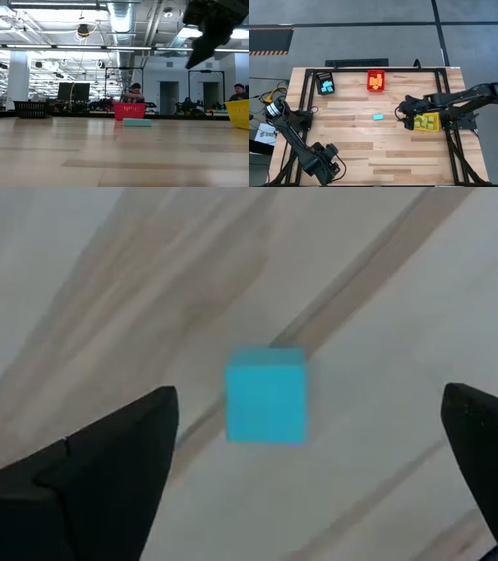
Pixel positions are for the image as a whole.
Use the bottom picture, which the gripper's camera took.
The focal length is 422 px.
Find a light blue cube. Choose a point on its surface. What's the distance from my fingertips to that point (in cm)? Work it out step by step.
Where the fingertips would meet: pixel (310, 405), depth ≈ 11.0 cm
Light blue cube: pixel (268, 396), depth ≈ 15.4 cm
Forward = object depth − fingertip depth = 15.4 − 11.0 = 4.4 cm
Right of the fingertips ≈ -1.1 cm
Down from the fingertips ≈ 0.5 cm
Distance = √(forward² + right² + down²) = √(4.4² + (-1.1)² + 0.5²) = 4.6 cm
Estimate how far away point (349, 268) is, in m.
0.17
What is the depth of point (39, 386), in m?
0.19
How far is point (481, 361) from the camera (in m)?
0.18
